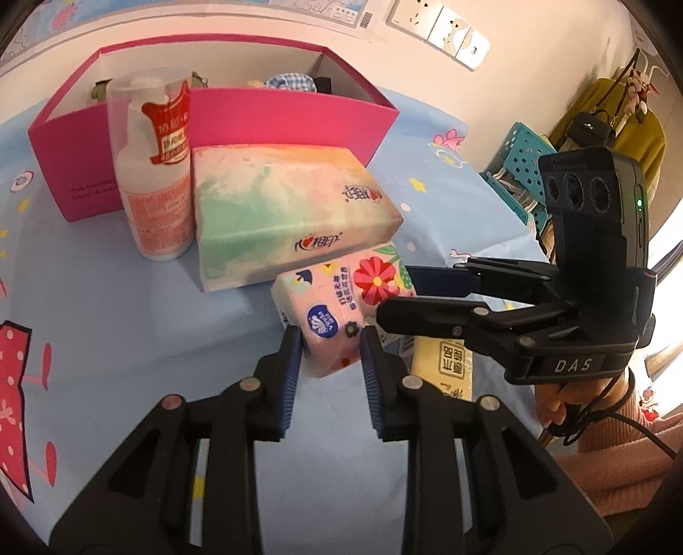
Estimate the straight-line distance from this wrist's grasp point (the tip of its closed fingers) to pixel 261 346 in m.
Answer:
0.043

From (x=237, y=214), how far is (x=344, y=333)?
78 mm

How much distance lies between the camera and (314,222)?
5.43 inches

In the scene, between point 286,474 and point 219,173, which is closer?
point 286,474

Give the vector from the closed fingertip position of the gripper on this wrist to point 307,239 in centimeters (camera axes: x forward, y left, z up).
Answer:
(1.1, 1.2, 5.1)

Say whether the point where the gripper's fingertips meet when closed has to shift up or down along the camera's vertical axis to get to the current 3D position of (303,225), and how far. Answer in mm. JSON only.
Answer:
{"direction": "up", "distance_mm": 57}

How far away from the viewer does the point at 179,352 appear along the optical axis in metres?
0.124

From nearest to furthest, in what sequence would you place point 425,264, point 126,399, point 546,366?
point 546,366 < point 126,399 < point 425,264

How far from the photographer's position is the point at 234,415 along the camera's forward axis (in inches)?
2.50

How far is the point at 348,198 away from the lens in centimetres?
15.5

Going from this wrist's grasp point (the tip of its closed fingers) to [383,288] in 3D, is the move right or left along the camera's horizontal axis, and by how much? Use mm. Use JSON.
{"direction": "right", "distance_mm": 28}

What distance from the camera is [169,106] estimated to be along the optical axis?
8.0cm

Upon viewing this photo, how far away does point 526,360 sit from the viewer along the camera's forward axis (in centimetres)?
7.3

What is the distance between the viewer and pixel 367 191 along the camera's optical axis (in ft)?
0.545

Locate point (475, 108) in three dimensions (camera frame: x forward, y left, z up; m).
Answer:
(0.480, -0.353, 0.391)

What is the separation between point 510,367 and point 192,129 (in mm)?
209

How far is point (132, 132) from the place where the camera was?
78 millimetres

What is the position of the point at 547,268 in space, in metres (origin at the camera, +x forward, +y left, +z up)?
(0.139, -0.153, 0.000)

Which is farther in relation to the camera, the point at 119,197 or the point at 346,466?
the point at 119,197

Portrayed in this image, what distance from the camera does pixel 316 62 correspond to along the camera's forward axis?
26.4 centimetres

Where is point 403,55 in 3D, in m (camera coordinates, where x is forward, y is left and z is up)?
(0.322, -0.122, 0.361)

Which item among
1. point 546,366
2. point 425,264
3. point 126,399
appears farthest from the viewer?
point 425,264

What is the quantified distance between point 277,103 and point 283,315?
134mm

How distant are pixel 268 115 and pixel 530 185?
823mm

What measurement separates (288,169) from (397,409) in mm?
138

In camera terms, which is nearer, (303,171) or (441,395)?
(441,395)

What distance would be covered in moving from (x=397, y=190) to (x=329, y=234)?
174 millimetres
